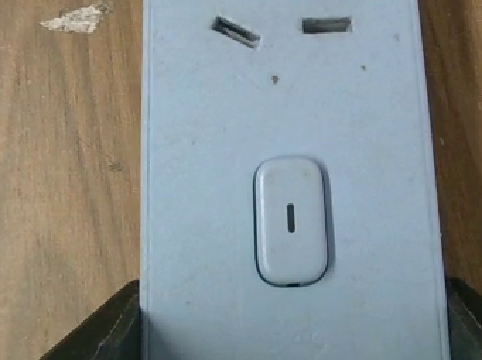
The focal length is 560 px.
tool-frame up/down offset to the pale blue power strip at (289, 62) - You'd move 0.042 m up.
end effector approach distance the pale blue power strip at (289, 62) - 1 centimeter.
